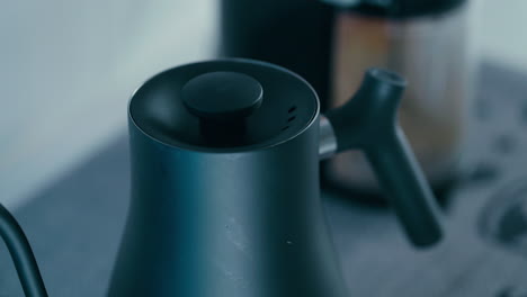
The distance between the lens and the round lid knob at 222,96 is 53.6 centimeters.
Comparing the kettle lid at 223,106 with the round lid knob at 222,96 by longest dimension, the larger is the kettle lid.
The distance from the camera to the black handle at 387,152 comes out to 63.2 centimeters.
